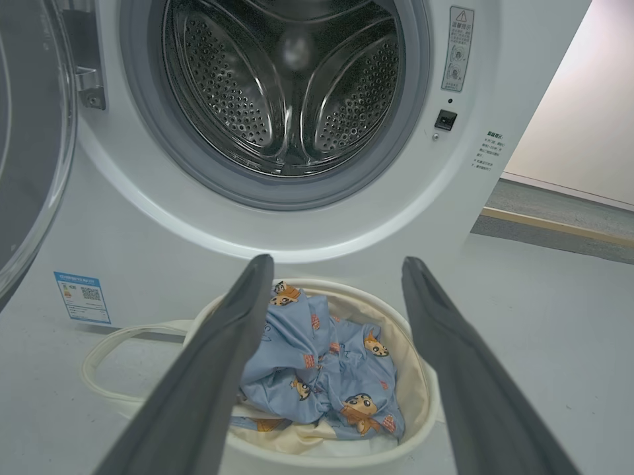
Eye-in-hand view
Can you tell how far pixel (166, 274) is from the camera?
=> roughly 20.6 in
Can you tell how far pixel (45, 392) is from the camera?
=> roughly 20.9 in
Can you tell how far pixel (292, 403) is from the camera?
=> roughly 15.2 in
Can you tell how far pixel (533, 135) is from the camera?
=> roughly 52.6 in
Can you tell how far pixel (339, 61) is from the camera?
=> roughly 26.6 in
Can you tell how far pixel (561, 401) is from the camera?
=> roughly 26.8 in
